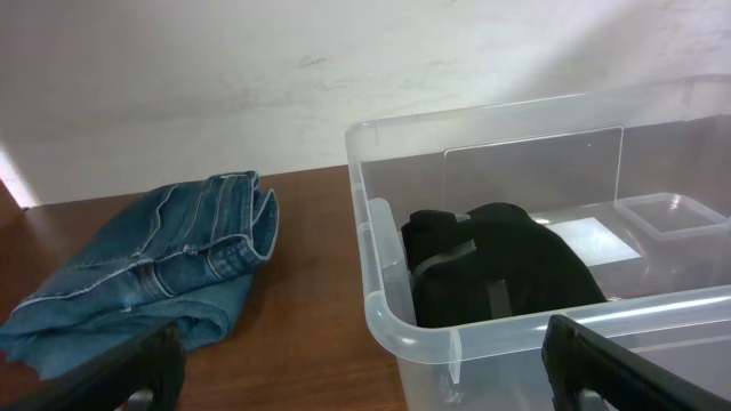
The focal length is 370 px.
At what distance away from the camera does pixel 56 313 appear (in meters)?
0.306

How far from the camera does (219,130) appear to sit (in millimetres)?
581

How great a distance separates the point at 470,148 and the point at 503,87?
0.861 feet

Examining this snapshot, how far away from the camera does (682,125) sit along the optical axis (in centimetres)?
38.9

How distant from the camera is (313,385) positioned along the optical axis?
27.4cm

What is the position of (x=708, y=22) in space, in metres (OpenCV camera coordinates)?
(0.514, -0.277, 0.554)

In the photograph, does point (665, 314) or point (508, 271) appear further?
point (508, 271)

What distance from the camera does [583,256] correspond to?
354 mm

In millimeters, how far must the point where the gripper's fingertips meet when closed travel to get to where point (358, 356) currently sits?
214

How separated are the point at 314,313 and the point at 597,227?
12.07 inches

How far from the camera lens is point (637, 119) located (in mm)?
382

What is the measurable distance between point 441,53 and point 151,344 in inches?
21.94

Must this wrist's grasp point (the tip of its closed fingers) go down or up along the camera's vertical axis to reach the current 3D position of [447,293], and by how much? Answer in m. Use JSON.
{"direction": "down", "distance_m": 0.028}

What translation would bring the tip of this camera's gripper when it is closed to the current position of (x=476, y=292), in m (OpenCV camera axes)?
(0.076, 0.025, 0.157)

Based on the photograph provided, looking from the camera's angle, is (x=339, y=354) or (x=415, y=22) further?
(x=415, y=22)

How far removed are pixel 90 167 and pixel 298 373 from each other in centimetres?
53.9

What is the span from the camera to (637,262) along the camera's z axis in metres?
0.340

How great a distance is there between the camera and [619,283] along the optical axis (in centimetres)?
31.9

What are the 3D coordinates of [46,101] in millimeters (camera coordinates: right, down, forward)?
(-473, -156, 542)

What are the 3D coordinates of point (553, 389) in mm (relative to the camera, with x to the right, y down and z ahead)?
(46, 46, 91)

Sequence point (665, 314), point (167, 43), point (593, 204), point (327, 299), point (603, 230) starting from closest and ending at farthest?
1. point (665, 314)
2. point (327, 299)
3. point (603, 230)
4. point (593, 204)
5. point (167, 43)

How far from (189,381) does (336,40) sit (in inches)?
17.99

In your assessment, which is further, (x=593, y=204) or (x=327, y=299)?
(x=593, y=204)

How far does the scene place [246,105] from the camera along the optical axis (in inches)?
22.26

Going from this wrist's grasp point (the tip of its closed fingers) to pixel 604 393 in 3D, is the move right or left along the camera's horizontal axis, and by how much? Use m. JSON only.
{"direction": "right", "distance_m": 0.048}

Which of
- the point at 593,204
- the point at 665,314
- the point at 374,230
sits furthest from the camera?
the point at 593,204

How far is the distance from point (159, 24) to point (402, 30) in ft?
1.107
